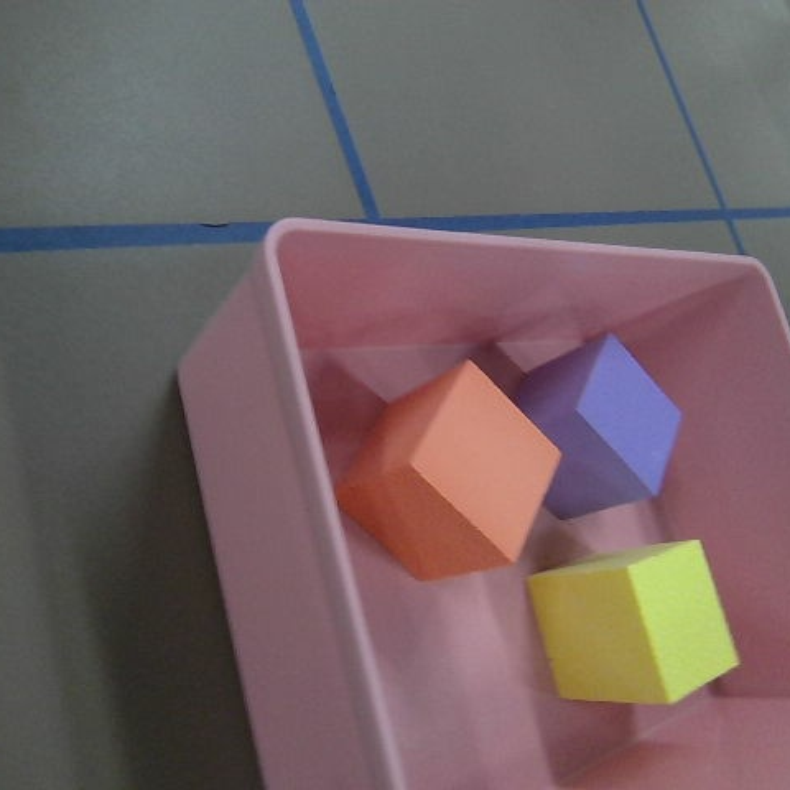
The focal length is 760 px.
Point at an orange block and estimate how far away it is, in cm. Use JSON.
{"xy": [450, 476], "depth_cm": 30.2}
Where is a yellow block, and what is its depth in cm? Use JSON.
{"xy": [632, 621], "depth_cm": 34.3}
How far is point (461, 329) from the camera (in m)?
0.387
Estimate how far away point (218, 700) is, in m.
0.290
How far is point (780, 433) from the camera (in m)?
0.421
